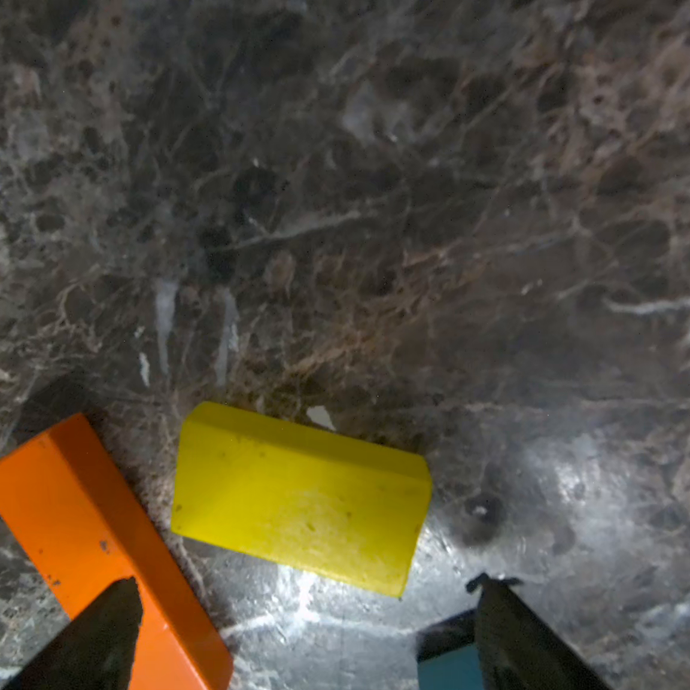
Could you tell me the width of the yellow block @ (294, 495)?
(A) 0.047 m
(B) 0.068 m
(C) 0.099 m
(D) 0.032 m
D
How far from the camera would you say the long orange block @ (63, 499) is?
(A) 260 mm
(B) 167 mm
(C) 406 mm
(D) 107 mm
D
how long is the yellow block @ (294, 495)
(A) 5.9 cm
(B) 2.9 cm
A
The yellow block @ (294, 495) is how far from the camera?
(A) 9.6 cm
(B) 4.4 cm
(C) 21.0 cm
A
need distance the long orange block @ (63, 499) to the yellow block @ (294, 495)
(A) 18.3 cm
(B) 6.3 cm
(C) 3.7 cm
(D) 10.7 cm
B
